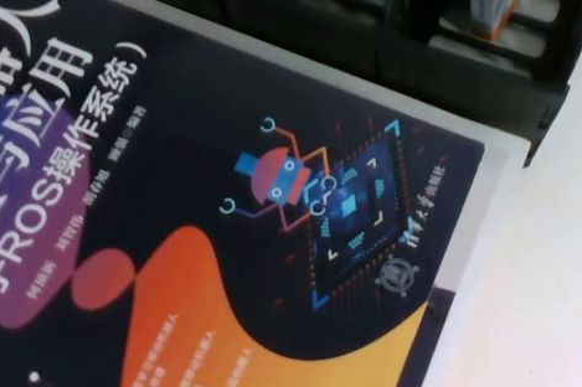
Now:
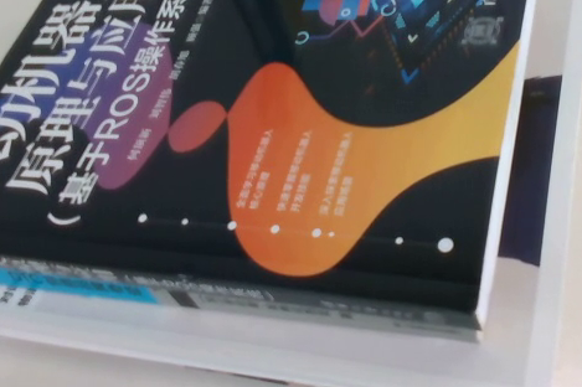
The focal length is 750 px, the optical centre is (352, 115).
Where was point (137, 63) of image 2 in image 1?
[51, 166]
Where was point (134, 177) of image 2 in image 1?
[31, 323]
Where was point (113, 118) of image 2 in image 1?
[17, 232]
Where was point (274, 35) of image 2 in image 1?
[201, 187]
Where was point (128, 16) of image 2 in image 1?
[50, 94]
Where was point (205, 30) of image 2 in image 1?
[130, 150]
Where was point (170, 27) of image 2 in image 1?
[94, 131]
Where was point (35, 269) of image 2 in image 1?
out of view
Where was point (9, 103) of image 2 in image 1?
out of view
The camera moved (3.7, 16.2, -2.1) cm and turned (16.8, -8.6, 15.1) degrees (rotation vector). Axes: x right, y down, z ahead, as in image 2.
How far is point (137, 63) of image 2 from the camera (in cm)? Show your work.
In image 1: (51, 166)
Lens distortion: small
With the camera's turn undone = (51, 166) rotated by (-16.8, 8.6, -15.1) degrees = (210, 455)
Parallax in y = 455 - 63 = 392 px
Pixels from centre = 455 - 115 = 340 px
Depth = (focal length * move down - pixels from centre * move ahead) / parallax = (750 * 16.2 - 340 * (-2.1)) / 392 = (12150 - (-714)) / 392 = 12864 / 392 = 32.8 cm
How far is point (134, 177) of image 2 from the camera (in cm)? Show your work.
In image 1: (31, 323)
Lens distortion: small
With the camera's turn undone = (31, 323) rotated by (-16.8, 8.6, -15.1) degrees = (220, 643)
Parallax in y = 643 - 177 = 466 px
Pixels from centre = 643 - 115 = 528 px
Depth = (focal length * move down - pixels from centre * move ahead) / parallax = (750 * 16.2 - 528 * (-2.1)) / 466 = (12150 - (-1108.8)) / 466 = 13258.8 / 466 = 28.5 cm
